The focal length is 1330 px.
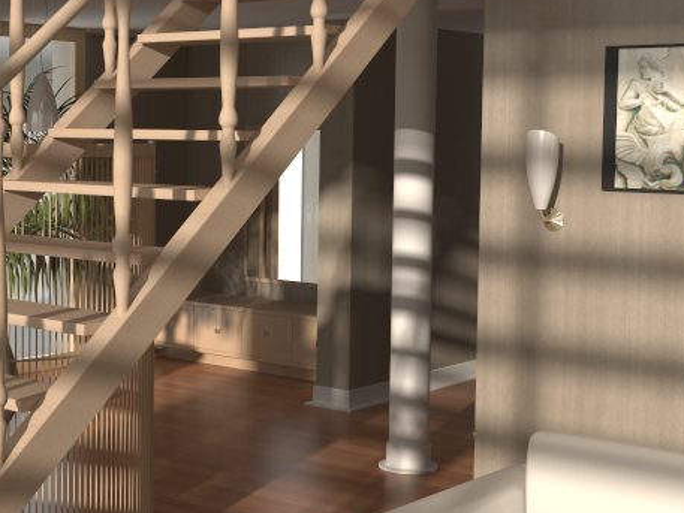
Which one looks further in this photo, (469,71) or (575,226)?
(469,71)

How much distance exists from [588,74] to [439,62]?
415 centimetres

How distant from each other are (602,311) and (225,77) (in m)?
1.66

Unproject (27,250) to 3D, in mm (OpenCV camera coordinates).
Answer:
(-927, -17, 3863)

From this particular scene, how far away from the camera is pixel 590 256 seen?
465 centimetres

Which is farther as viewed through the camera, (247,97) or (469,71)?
(247,97)

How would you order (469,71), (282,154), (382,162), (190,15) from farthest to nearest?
(469,71), (382,162), (190,15), (282,154)

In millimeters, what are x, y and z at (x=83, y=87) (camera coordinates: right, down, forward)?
(-1838, -1202, 9299)

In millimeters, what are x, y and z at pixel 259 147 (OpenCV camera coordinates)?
(-242, -321, 3875)

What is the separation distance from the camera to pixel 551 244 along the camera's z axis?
186 inches

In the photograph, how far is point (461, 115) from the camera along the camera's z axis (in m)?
8.97

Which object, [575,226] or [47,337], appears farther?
[47,337]

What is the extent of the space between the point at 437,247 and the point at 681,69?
14.8 ft

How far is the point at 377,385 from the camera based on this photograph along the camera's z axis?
27.4 feet

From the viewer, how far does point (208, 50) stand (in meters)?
10.0

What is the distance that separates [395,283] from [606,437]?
2.16 meters

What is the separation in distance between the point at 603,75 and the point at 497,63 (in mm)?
413

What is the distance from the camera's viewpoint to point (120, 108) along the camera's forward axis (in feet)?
11.2

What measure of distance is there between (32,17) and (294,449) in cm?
331

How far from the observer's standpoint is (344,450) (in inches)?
280

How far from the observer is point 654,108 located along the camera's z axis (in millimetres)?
4461

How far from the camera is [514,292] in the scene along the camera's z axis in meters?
4.83

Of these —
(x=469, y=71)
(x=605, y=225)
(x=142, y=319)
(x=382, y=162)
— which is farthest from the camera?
(x=469, y=71)
